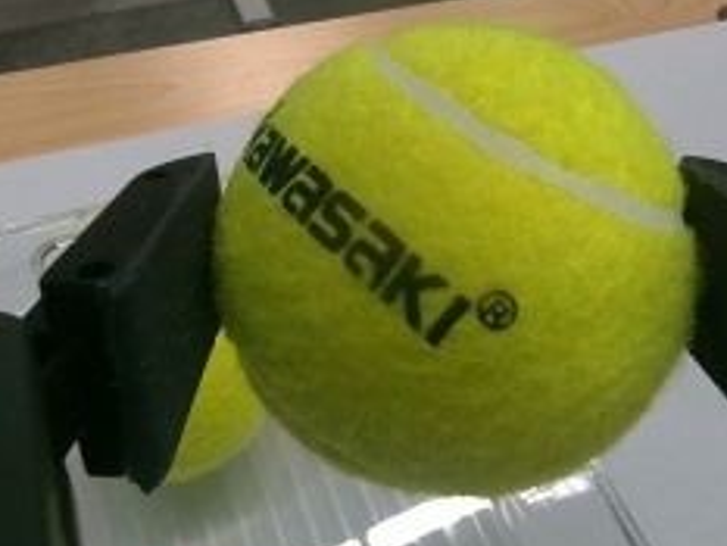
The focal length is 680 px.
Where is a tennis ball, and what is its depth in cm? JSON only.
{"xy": [453, 248], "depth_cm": 8.1}
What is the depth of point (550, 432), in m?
0.085
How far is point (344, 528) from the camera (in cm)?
22.2
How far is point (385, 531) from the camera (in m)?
0.223
